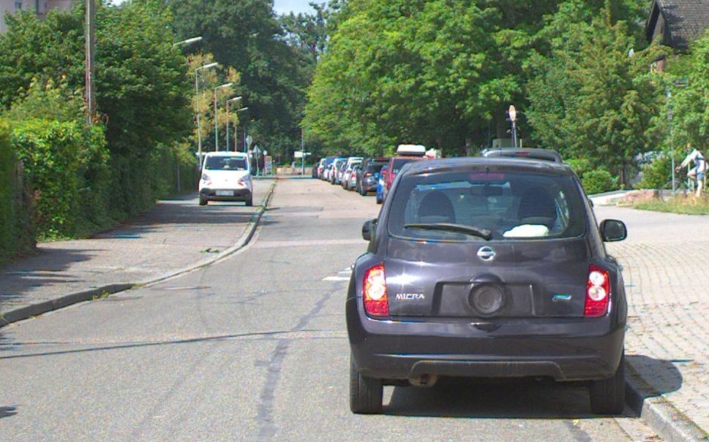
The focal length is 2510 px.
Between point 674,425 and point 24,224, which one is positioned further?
point 24,224

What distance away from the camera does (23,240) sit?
3780 cm

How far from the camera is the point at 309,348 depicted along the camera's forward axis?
2025 cm

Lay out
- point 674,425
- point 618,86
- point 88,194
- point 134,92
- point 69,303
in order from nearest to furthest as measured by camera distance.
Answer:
1. point 674,425
2. point 69,303
3. point 88,194
4. point 134,92
5. point 618,86

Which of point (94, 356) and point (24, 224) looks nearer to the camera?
point (94, 356)

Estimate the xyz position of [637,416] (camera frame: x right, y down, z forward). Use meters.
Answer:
(1.66, 1.14, 14.68)

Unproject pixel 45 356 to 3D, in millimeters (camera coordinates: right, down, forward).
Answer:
(-2471, 1076, 20104)

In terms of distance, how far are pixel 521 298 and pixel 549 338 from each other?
30 cm

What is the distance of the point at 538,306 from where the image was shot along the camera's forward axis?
47.2 ft

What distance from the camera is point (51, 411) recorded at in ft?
50.3

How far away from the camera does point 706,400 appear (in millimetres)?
14358

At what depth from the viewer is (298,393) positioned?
16.3 m

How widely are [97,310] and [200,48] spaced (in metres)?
34.5

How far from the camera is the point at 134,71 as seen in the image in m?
58.2

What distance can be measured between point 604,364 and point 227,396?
2.94 meters

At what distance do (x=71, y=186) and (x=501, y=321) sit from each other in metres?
34.1

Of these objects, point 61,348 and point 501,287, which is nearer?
point 501,287

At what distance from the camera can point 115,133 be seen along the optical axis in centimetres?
5403

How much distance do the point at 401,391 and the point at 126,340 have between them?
7419 mm

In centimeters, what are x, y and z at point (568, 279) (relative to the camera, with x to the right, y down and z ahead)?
(123, 34, 1441)

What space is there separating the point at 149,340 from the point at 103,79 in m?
37.1

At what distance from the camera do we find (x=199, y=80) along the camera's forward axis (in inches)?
2402

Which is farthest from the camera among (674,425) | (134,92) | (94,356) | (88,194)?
(134,92)
